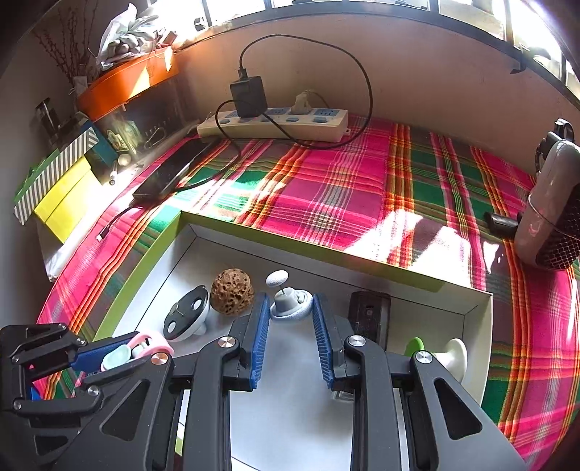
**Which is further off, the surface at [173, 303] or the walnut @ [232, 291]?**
The surface at [173, 303].

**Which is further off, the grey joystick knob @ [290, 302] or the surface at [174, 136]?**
The surface at [174, 136].

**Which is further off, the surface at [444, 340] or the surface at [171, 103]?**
The surface at [171, 103].

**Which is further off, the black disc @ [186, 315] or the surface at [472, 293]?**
The black disc @ [186, 315].

